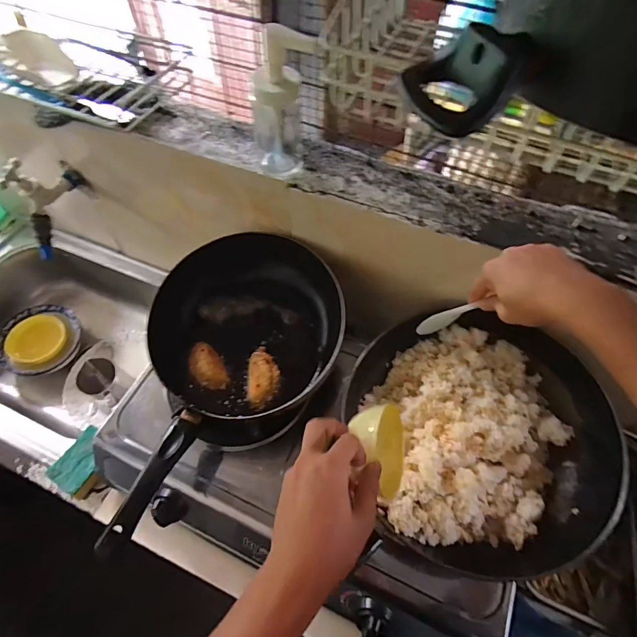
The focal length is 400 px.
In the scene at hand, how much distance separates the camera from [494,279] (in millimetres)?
406

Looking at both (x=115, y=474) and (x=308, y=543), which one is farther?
(x=115, y=474)

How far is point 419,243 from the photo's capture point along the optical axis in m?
0.512

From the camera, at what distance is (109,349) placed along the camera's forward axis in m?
0.929

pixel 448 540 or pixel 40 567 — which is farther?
pixel 40 567

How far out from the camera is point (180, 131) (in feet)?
1.929

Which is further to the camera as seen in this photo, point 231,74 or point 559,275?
point 231,74

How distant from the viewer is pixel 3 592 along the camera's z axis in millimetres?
1166

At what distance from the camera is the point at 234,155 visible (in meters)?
0.555

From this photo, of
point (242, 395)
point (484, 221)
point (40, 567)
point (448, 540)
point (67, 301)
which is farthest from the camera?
point (40, 567)

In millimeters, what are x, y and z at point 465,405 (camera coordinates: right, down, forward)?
(190, 112, 513)

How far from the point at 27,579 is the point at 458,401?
1.430 meters

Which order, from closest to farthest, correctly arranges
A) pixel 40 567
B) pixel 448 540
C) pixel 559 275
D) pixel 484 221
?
pixel 559 275, pixel 448 540, pixel 484 221, pixel 40 567

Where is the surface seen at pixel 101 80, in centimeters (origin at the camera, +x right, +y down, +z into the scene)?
(-29.9, -32.8, 54.7)

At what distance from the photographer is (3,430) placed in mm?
705

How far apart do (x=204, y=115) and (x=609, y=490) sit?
724 mm

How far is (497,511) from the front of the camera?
468 millimetres

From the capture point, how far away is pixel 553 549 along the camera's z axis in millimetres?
452

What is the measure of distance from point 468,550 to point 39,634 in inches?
54.04

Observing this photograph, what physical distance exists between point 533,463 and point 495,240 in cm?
28.0

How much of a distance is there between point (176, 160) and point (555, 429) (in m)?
0.655

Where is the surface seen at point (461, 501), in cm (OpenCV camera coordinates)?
(16.4, 21.0, 45.5)

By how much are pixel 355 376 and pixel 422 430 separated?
11.0 centimetres
